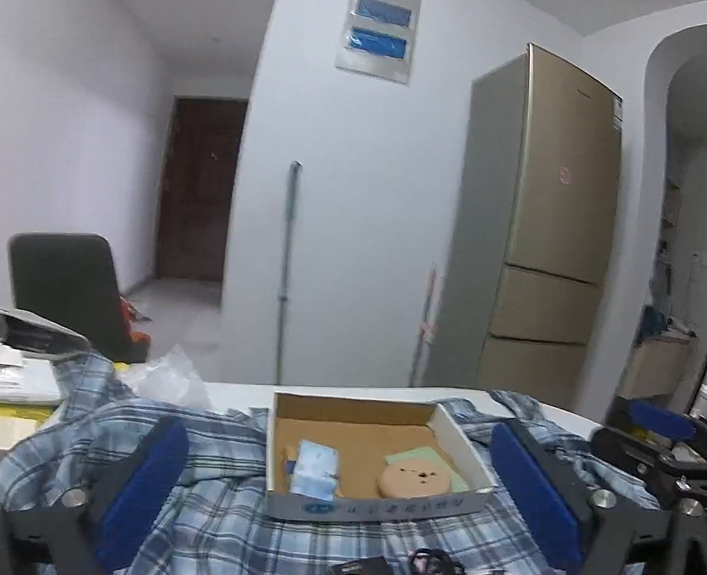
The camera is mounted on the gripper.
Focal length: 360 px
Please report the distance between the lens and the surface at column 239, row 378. The surface at column 239, row 378 sits about 1529mm away.
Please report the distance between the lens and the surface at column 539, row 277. The surface at column 539, row 277 sits about 1149mm away.
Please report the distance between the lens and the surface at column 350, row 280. The surface at column 350, row 280 sits about 1538mm away.
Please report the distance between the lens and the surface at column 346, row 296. The surface at column 346, row 296 sits about 1546mm away.
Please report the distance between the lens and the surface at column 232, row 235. The surface at column 232, row 235 sits about 1403mm away.
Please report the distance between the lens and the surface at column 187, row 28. The surface at column 187, row 28 sits about 2224mm away.
